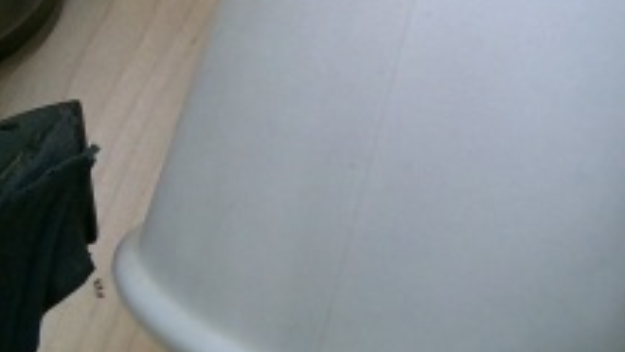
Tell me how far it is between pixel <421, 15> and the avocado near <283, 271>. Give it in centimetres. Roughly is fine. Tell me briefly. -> This photo doesn't show any avocado.
From where this photo was taken, how far away is the single white paper cup near <433, 117>, in centimetres? Roughly is fine. Tell me briefly. -> About 5 cm from the camera.
